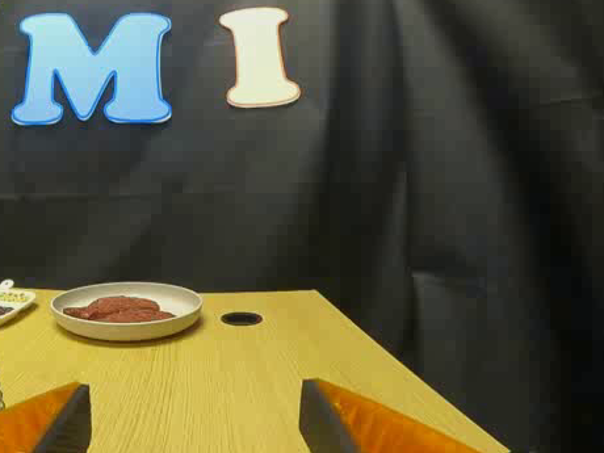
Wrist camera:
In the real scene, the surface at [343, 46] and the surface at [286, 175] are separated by 39 cm, point to point.
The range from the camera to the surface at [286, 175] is 91 cm.
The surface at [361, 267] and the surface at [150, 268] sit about 45 cm from each other.
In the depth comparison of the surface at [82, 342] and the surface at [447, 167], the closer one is the surface at [82, 342].
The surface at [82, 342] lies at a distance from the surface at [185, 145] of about 57 cm.
